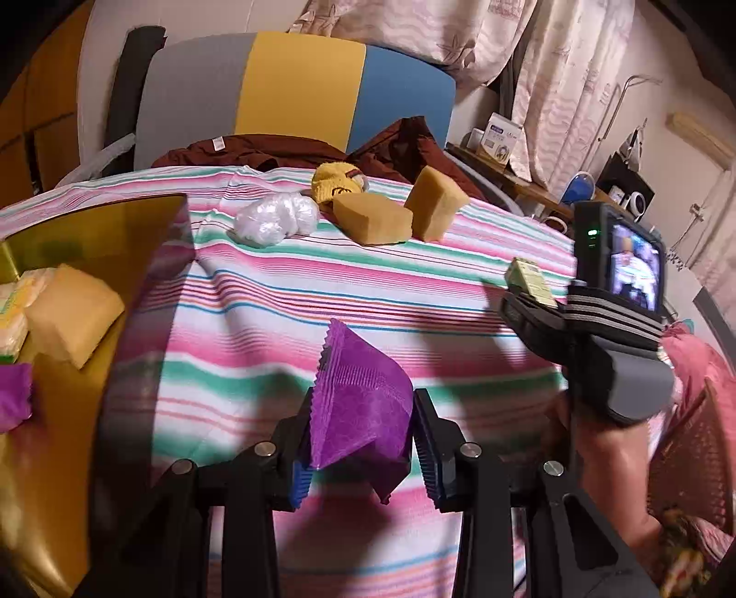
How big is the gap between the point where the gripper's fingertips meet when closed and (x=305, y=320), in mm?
73

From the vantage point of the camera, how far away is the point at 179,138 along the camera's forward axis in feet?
2.004

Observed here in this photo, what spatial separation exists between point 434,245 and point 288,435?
28.7cm

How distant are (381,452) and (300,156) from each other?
871 mm

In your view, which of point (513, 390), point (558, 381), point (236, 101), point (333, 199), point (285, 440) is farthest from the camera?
point (236, 101)

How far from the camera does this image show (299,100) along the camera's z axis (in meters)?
0.665

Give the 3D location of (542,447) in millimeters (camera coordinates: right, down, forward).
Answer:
(126, 89, 158)

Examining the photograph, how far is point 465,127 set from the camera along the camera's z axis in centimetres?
111.4

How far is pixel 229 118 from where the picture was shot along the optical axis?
63.6 centimetres

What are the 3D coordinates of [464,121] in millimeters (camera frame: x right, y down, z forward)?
(496, -1003, 1091)

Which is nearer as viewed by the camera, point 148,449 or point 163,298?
point 148,449

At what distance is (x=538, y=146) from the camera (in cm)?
99.0

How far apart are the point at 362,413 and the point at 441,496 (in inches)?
1.50

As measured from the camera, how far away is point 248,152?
62.6 cm

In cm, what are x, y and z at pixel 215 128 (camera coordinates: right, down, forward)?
(-47.0, -60.8, 63.9)

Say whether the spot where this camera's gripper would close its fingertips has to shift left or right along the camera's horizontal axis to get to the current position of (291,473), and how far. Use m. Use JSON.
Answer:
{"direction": "left", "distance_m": 0.020}

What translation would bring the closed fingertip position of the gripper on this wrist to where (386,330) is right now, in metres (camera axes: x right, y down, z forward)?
(0.014, -0.028, 0.066)

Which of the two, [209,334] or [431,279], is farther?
[431,279]

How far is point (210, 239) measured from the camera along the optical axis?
0.688ft

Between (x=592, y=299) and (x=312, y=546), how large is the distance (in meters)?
0.181

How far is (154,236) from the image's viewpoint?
0.590 ft

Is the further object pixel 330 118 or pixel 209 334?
pixel 330 118

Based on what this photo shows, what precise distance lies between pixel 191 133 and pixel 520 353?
101.2 centimetres

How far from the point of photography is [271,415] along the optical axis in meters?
0.133

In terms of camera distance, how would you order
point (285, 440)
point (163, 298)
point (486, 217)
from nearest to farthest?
1. point (285, 440)
2. point (163, 298)
3. point (486, 217)

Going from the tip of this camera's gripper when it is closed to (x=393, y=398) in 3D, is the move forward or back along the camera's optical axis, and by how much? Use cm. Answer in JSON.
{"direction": "back", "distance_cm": 2.8}

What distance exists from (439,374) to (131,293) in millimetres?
232
